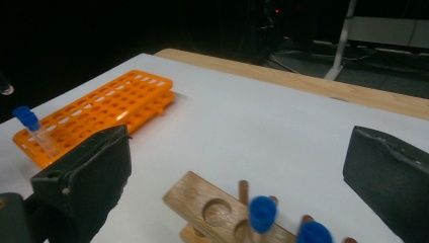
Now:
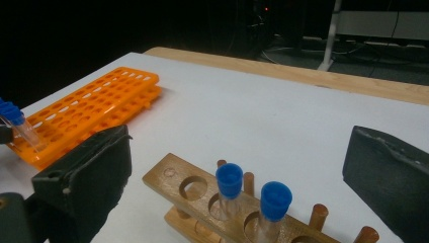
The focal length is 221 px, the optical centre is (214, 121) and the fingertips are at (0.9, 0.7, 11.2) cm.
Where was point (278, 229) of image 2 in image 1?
out of view
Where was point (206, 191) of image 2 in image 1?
[230, 217]
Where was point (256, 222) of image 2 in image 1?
out of view
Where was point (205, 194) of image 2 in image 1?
[229, 220]
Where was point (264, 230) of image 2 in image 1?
out of view
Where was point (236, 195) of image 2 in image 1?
[266, 229]
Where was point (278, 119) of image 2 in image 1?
[293, 132]
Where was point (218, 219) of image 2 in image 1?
out of view
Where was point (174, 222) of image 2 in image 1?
[190, 239]
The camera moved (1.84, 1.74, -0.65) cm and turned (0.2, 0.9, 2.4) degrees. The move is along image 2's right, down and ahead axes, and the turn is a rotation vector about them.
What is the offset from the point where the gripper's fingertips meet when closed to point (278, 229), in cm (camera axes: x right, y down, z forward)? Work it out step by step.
In image 1: out of view, so can't triangulate
Depth by eye ≈ 13.3 cm
Right of the camera = (x - centre x) · depth / focal length = (278 - 214) · 13.3 / 221 = 3.9 cm
Down from the camera = (y - centre y) · depth / focal length = (229 - 121) · 13.3 / 221 = 6.5 cm
Offset = (right, down, depth) - fingertips = (3.9, 6.5, 13.3) - (0.9, 0.7, 11.2) = (3.0, 5.8, 2.1) cm
Between the fingers? no
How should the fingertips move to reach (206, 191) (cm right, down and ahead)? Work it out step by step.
In image 1: (230, 217)
Lens distortion: small
With the camera's turn undone = (230, 217) rotated by (-0.2, -0.9, -2.4) degrees = (231, 217)
Disparity in y = 217 - 191 = 26 px
Pixels from centre = 217 - 121 = 96 px
Depth = (focal length · move down - pixels from centre · move ahead) / disparity = (221 · 1.74 - 96 · (-0.65)) / 26 = (384.54 - (-62.4)) / 26 = 446.94 / 26 = 17.2 cm
Right of the camera = (x - centre x) · depth / focal length = (206 - 214) · 17.2 / 221 = -0.6 cm
Down from the camera = (y - centre y) · depth / focal length = (191 - 121) · 17.2 / 221 = 5.4 cm
Offset = (right, down, depth) - fingertips = (-0.6, 5.4, 17.2) - (0.9, 0.7, 11.2) = (-1.5, 4.7, 6.0) cm
Between the fingers? no
